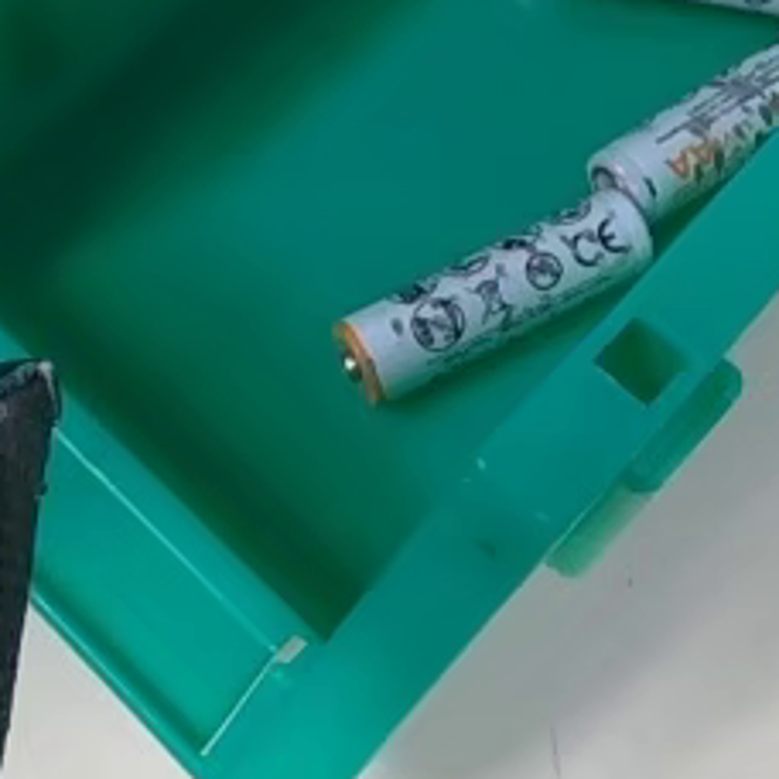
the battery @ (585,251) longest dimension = 5.3 cm.
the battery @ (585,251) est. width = 1.4 cm.
